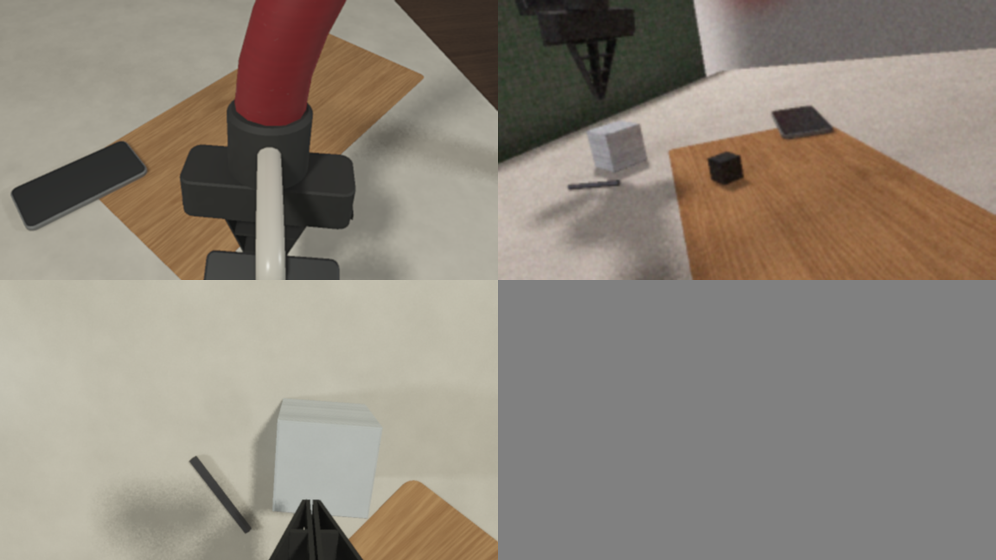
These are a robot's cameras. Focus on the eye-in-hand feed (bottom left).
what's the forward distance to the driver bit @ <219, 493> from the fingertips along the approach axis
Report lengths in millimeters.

87 millimeters

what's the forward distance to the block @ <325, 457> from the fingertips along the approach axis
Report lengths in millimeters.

44 millimeters

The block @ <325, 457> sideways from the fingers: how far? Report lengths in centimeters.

1.0 centimeters right

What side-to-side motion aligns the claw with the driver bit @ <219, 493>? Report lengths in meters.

0.061 meters left

